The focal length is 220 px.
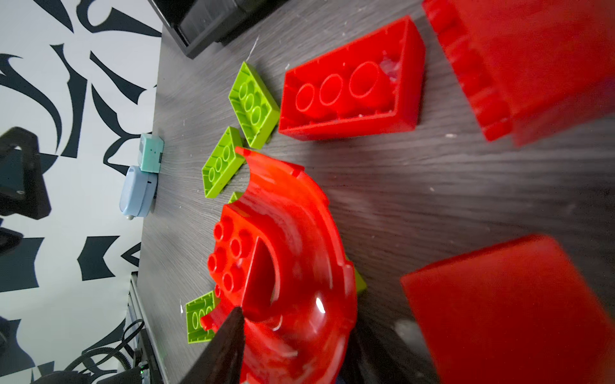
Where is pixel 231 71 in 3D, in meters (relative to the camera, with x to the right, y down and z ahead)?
(-0.064, -0.117, 0.220)

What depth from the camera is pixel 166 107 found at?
41.9 centimetres

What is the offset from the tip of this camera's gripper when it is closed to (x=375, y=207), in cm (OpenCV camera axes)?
(3.8, -4.5, 0.5)

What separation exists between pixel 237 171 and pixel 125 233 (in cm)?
53.2

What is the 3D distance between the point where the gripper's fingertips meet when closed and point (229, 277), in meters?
0.032

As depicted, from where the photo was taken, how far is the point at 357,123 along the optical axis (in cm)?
8.5

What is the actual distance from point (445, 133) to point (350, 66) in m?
0.048

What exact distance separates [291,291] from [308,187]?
3.8cm

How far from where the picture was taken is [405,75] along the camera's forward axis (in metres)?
0.073

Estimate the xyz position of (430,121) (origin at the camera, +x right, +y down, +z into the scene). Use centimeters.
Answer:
(5.4, -2.7, 8.5)

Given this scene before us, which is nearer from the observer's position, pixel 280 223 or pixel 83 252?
pixel 280 223

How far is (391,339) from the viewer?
3.52 inches

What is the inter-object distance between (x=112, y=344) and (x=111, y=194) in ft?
1.205

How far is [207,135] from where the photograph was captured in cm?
25.5

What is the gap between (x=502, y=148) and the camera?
0.070m

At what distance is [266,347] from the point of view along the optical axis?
0.293 ft

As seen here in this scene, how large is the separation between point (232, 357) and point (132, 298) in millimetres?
621

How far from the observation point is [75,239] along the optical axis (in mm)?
491

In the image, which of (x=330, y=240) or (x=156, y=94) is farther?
(x=156, y=94)

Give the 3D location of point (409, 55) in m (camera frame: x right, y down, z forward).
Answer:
(0.040, -0.045, 0.074)

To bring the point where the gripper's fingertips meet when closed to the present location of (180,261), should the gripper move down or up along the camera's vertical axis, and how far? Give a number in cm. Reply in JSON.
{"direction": "down", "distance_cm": 3.5}

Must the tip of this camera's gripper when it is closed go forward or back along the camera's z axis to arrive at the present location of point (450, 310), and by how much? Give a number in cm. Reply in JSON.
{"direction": "back", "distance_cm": 4.3}

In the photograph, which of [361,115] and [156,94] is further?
[156,94]

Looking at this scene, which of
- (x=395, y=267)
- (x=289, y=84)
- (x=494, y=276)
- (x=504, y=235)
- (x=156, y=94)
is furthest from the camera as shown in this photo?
(x=156, y=94)

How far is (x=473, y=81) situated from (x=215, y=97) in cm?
24.3

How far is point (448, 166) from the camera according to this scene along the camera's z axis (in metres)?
0.080

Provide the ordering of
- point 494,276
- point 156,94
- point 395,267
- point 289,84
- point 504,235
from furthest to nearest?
point 156,94, point 289,84, point 395,267, point 504,235, point 494,276
